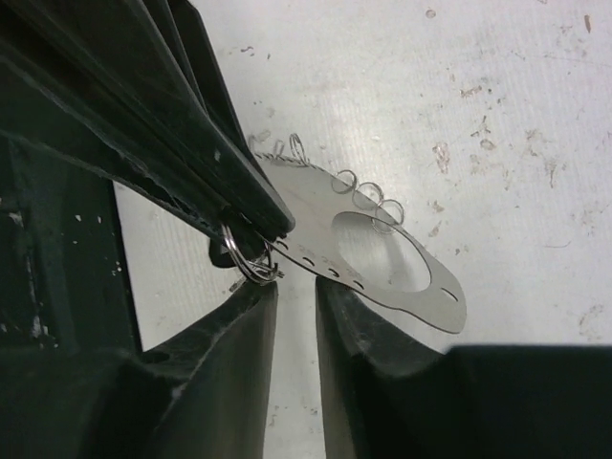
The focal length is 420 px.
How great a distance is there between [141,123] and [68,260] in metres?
0.240

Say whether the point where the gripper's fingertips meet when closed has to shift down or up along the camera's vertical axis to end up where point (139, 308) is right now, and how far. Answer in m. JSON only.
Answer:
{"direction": "down", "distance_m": 0.036}

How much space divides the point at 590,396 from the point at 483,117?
0.287m

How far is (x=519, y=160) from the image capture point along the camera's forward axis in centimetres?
28.4

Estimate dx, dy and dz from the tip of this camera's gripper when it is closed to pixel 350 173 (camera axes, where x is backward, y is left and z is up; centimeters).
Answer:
(-13.5, -3.4, 5.6)

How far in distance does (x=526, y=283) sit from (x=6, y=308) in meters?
0.356

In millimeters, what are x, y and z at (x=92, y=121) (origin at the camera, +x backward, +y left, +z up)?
(-81, 42, 21)

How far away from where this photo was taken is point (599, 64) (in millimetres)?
286

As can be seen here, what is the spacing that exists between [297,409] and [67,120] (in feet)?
0.814

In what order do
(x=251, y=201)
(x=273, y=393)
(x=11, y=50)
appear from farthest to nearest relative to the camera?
(x=273, y=393) > (x=251, y=201) > (x=11, y=50)

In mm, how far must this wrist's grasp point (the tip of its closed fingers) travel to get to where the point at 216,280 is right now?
146

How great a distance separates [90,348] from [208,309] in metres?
0.086

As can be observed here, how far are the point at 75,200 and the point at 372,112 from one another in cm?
21.4

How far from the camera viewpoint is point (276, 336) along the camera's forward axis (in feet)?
0.922

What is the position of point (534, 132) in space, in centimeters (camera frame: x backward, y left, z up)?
(-28.5, -15.7, 6.7)

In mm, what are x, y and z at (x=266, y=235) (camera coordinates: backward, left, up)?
(-111, 11, -2)

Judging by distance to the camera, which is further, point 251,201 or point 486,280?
point 486,280

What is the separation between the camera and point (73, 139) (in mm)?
81

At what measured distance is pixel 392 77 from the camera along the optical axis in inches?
11.29

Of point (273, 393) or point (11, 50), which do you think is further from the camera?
point (273, 393)

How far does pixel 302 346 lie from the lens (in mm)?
280

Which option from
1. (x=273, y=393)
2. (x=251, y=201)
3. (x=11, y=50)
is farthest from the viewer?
(x=273, y=393)

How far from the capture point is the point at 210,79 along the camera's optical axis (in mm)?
121

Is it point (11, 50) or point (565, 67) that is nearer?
point (11, 50)

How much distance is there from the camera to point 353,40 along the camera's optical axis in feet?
0.944

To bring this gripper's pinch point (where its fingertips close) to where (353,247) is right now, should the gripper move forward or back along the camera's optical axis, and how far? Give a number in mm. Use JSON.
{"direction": "forward", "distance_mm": 128}

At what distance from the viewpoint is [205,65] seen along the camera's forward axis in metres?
0.121
